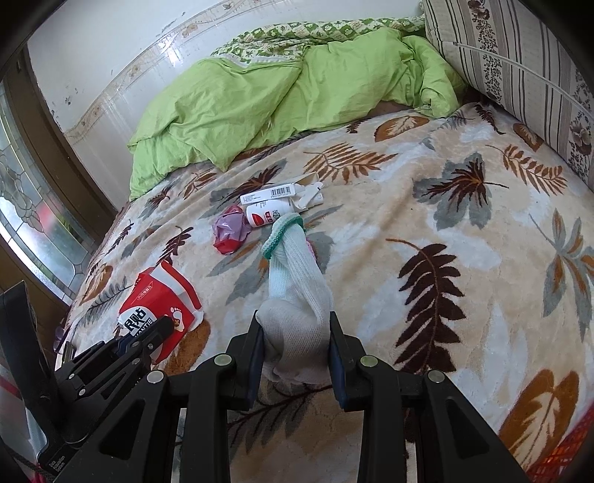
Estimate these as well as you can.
how far away is the white sock at (297, 294) from the blanket at (446, 223)
(A) 18.8 cm
(B) 5.2 cm
(C) 9.9 cm
A

From this vantage point, how far off is the white sock at (297, 294)?
(A) 10.7 cm
(B) 48.2 cm
(C) 22.7 cm
A

Between the surface at (450, 339) and the surface at (316, 254), how much farther out is the latter?
(A) 19.1 cm
(B) 10.9 cm
B

Report the depth value at the blanket at (446, 223).
(A) 19.7 cm
(B) 72.2 cm
(C) 37.7 cm
A

Between the surface at (350, 127) and the surface at (444, 392), which is at greater depth?
(A) the surface at (444, 392)
(B) the surface at (350, 127)
B

What is the Euclidean distance between the surface at (445, 236) and the surface at (410, 400)?
(A) 36.5 cm
(B) 18.0 cm
B

